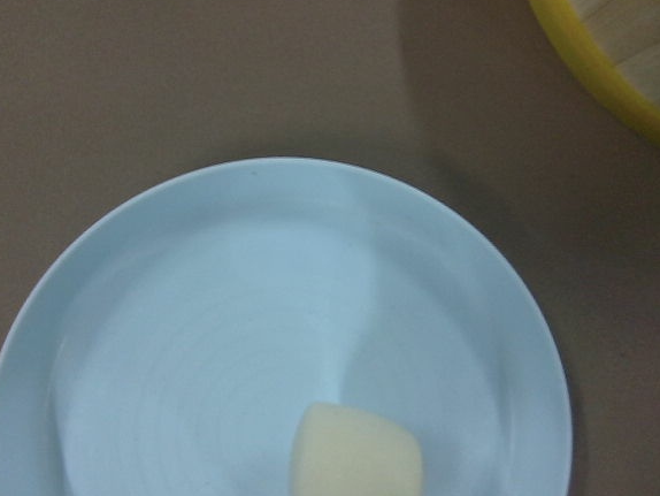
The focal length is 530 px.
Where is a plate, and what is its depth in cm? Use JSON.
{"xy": [223, 327], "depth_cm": 18.3}
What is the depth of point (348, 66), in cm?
18.7
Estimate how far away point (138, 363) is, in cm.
18.1
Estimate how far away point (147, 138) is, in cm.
18.4
